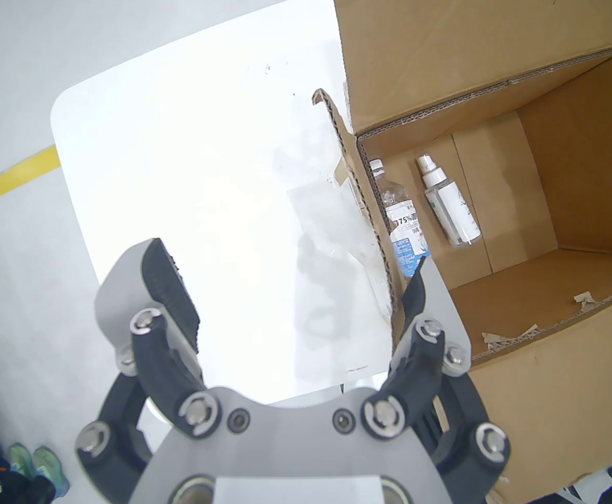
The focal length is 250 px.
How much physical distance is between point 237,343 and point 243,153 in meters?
0.30

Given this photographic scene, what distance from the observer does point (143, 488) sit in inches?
1.95

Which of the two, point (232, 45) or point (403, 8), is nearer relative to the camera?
point (403, 8)

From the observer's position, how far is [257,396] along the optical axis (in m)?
0.41

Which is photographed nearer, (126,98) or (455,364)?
(455,364)

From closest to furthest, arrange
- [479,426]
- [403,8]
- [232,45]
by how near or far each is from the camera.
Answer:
[479,426], [403,8], [232,45]

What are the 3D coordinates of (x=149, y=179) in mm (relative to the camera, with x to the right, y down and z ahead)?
(-249, -115, 372)

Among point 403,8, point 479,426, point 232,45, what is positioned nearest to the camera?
point 479,426

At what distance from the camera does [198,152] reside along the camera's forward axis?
0.37m

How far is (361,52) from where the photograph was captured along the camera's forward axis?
0.544 ft

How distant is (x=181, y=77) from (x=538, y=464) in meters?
0.63

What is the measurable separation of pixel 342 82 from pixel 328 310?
0.35m

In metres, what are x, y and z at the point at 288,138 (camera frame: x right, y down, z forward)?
(-0.026, -0.172, 0.369)

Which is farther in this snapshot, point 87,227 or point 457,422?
point 87,227

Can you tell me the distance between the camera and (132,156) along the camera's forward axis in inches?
14.48

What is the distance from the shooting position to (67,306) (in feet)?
3.30

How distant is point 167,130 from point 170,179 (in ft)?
0.25

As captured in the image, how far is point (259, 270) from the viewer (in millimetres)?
389

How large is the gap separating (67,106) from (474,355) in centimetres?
66.2

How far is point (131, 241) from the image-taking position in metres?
0.38

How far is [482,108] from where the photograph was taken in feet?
0.89

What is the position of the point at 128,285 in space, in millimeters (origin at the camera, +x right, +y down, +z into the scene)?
(-62, 12, 82)

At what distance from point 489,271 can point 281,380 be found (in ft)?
1.21
